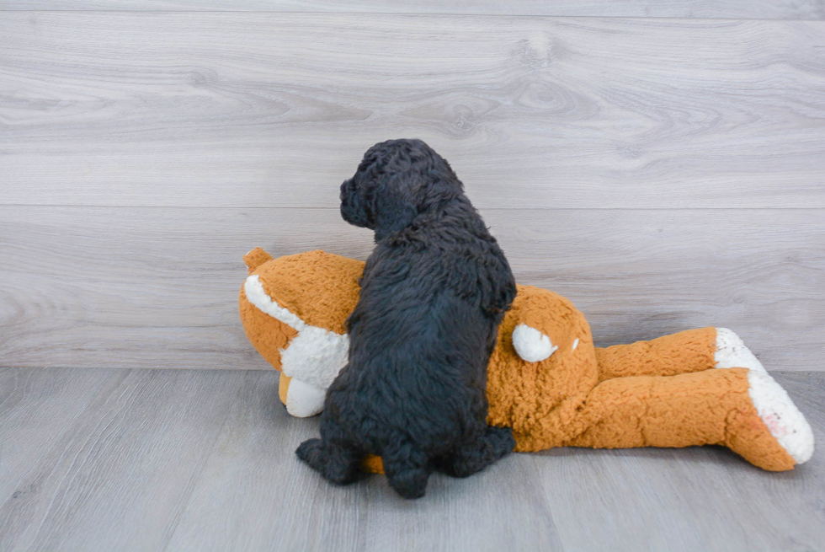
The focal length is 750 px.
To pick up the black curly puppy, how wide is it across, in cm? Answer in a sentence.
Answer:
The real width of the black curly puppy is roughly 13.0 cm.
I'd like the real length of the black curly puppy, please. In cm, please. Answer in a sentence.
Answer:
The real-world length of the black curly puppy comes to approximately 30.5 cm.
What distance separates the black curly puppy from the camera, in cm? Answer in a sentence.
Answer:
The range from the camera to the black curly puppy is 63.7 cm.
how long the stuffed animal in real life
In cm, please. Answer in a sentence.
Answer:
The true length of the stuffed animal, not its pixel size, is 55.8 cm.
